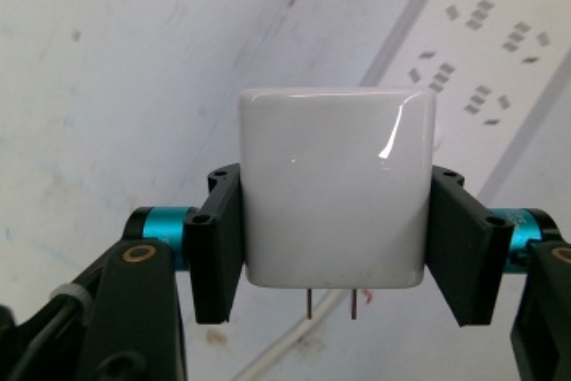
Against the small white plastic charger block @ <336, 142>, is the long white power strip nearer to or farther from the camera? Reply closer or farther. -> farther
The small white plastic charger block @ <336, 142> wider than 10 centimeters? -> No.
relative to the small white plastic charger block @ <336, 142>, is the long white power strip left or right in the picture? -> right
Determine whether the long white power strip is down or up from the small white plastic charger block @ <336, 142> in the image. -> up
